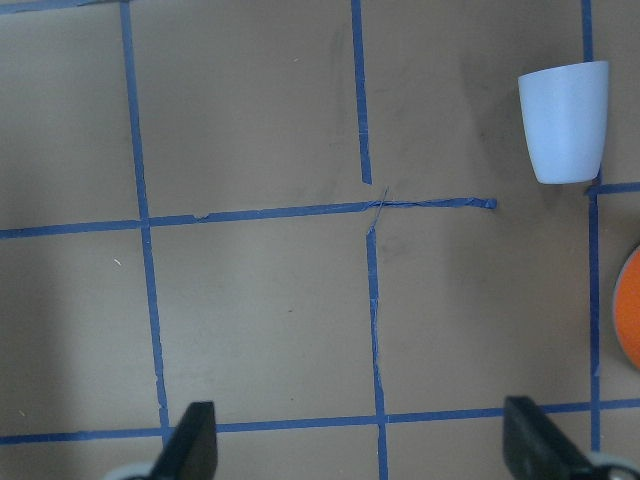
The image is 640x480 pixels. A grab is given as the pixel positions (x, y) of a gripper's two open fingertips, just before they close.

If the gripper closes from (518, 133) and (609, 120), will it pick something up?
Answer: Yes

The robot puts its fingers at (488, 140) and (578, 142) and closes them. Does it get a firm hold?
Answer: No

